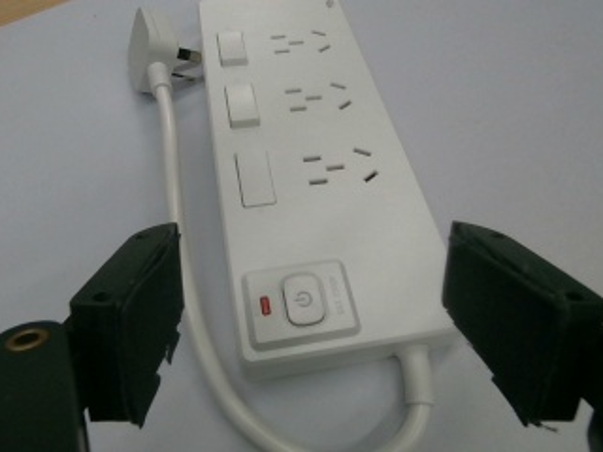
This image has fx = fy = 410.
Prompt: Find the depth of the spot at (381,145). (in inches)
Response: 7.5in.

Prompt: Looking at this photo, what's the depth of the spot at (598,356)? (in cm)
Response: 7.2cm.

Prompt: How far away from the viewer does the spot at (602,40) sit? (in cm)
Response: 28.7cm.

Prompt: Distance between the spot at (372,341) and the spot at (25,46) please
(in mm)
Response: 271mm.

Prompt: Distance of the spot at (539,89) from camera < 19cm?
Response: No.

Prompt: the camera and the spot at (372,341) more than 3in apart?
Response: Yes.

